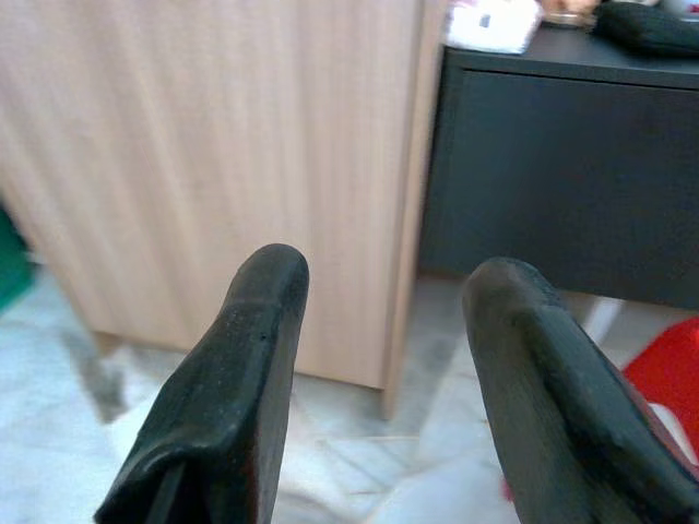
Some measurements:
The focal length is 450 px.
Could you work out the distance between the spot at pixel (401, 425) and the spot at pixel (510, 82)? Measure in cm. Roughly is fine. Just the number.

58

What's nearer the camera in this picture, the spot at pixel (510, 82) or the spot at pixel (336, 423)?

spot at pixel (510, 82)

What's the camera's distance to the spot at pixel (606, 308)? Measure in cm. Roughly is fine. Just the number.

85

